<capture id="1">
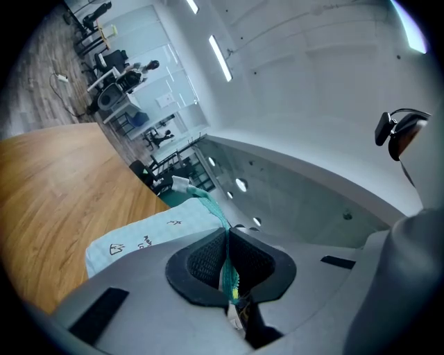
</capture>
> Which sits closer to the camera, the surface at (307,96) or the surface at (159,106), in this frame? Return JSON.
{"estimate": "surface at (307,96)"}
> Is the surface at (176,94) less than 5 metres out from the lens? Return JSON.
{"estimate": true}
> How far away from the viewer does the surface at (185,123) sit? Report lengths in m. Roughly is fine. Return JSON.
{"estimate_m": 5.0}
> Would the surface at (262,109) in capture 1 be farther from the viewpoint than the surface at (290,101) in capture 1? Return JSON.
{"estimate": true}
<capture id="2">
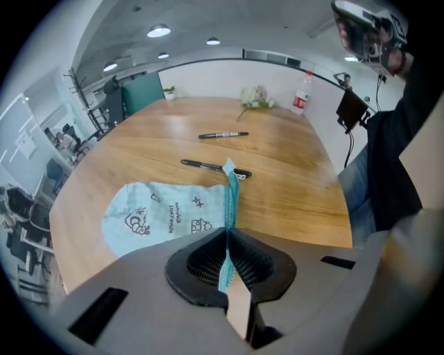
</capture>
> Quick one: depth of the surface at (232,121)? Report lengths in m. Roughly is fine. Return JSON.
{"estimate_m": 0.3}
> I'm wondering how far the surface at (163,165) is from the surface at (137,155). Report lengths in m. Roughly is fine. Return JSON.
{"estimate_m": 0.1}
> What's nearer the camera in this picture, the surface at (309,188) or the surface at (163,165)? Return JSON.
{"estimate": "surface at (309,188)"}
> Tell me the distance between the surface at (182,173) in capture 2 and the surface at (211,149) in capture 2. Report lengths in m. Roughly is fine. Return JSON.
{"estimate_m": 0.1}
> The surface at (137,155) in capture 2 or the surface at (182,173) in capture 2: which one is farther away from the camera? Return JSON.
{"estimate": "surface at (137,155) in capture 2"}
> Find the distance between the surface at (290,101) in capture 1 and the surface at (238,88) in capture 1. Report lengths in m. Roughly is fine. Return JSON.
{"estimate_m": 1.8}
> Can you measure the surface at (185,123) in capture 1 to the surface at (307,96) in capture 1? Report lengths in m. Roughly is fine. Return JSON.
{"estimate_m": 5.2}
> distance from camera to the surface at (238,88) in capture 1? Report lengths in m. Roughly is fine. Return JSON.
{"estimate_m": 2.9}
